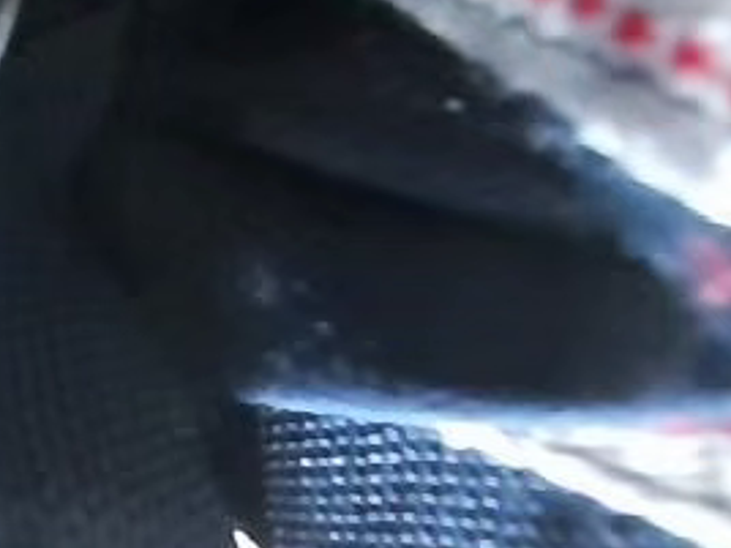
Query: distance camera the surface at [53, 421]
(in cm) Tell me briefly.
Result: Around 5.1 cm.
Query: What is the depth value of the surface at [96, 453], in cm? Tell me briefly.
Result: Around 5.2 cm.
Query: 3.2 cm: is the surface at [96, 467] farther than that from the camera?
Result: Yes.
